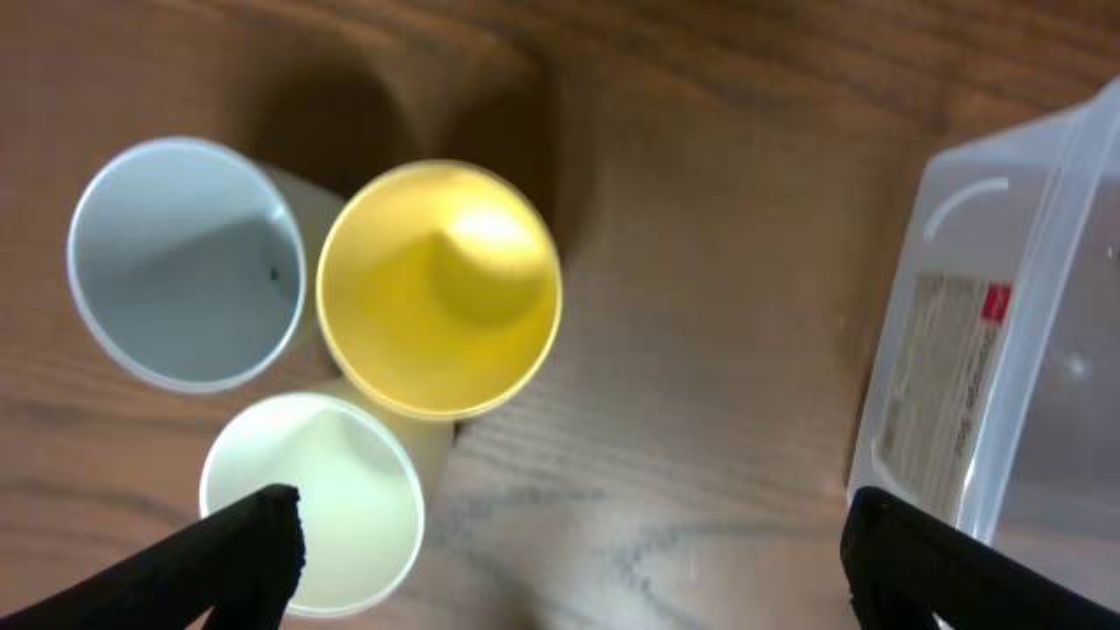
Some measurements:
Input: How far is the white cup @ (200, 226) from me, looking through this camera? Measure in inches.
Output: Somewhere near 8.7 in.
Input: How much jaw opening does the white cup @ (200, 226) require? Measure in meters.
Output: I'd say 0.082 m.
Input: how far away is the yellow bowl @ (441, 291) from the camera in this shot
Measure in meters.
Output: Looks like 0.253 m.
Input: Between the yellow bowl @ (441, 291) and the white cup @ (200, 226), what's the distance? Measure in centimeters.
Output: Somewhere around 9.7 cm.
